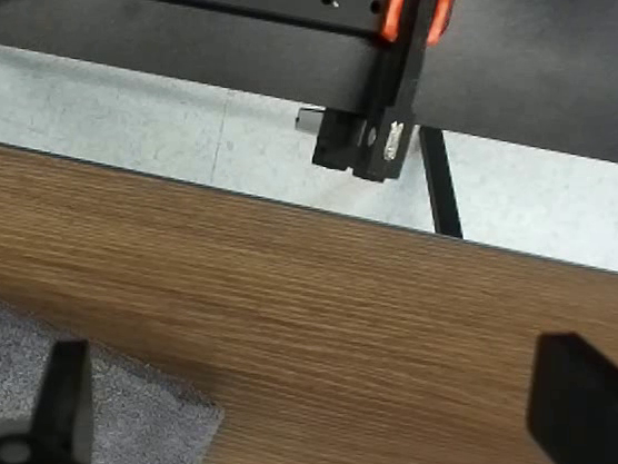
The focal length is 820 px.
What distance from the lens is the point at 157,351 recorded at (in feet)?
1.594

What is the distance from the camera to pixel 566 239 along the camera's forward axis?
4.094 feet

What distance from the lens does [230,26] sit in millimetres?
431

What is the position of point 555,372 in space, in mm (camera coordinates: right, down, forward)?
(45, 27, 161)

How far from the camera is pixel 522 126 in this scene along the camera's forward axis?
46.1 cm

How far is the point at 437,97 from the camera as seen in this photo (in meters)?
0.452

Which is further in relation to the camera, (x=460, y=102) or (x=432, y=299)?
(x=432, y=299)

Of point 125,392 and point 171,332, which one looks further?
point 171,332

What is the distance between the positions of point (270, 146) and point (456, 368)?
2.333ft

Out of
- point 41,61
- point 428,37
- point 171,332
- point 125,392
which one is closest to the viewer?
point 428,37

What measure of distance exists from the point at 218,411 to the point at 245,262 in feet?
0.293

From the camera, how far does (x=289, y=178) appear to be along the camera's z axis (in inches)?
47.06

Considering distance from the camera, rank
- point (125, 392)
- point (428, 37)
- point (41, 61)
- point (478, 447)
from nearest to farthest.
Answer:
point (428, 37)
point (125, 392)
point (478, 447)
point (41, 61)

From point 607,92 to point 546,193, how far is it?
0.781m

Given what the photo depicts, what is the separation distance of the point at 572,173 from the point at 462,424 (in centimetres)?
77.9

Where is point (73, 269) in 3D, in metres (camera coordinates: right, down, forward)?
(-0.139, 0.022, 0.468)

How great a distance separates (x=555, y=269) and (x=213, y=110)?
2.386 feet

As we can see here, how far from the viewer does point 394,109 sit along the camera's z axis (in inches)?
15.63

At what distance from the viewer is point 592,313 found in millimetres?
525

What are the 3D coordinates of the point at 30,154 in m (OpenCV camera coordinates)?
(-0.159, -0.045, 0.454)

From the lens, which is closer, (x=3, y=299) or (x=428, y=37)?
(x=428, y=37)

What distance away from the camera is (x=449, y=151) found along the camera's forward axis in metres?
1.180
